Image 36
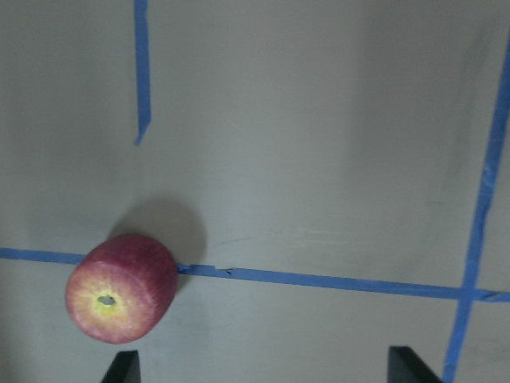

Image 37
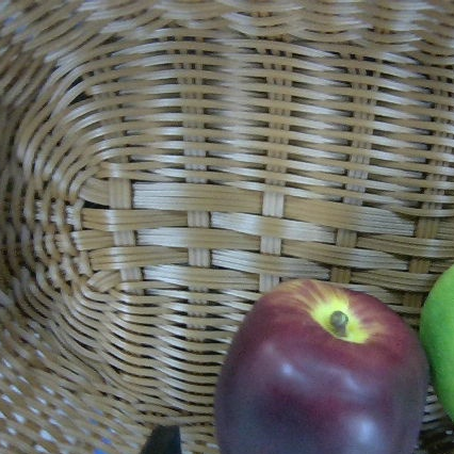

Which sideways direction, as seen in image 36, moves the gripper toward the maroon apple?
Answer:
left
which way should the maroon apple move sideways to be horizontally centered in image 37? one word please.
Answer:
left
